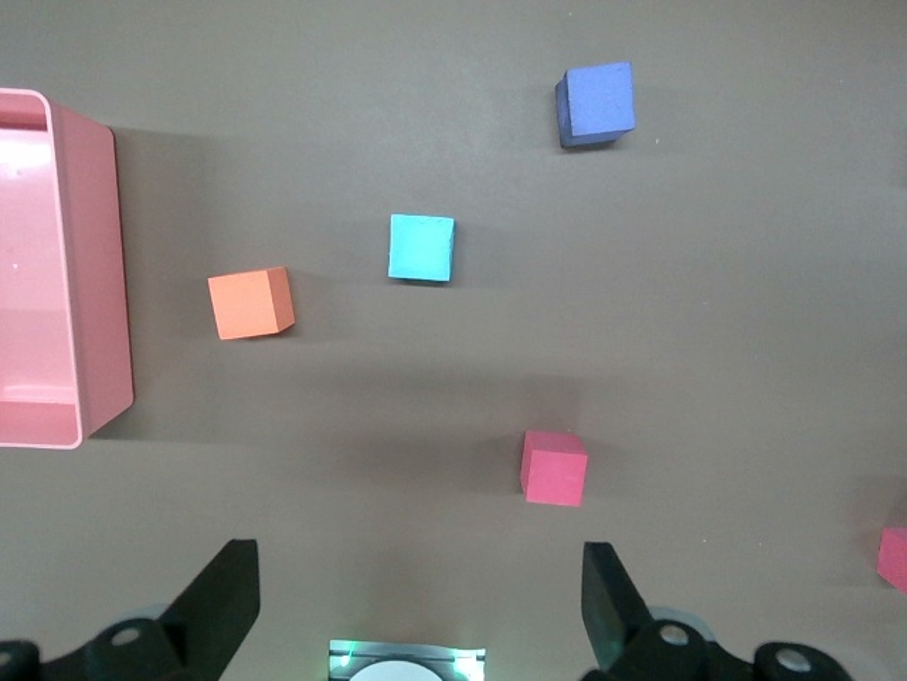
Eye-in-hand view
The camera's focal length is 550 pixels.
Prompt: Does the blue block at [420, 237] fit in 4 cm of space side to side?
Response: Nope.

